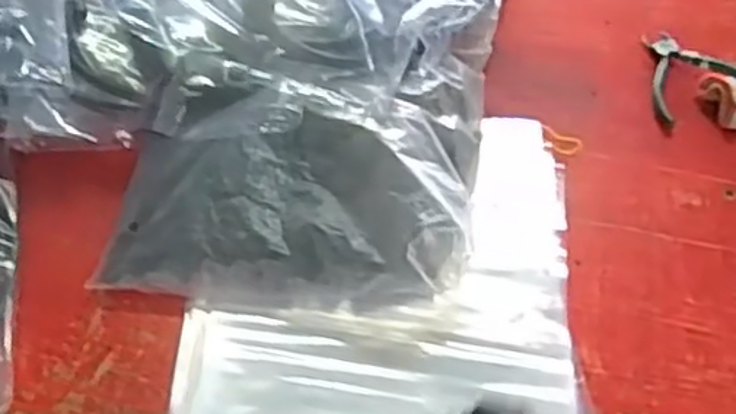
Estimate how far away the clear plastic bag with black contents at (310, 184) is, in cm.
66.7
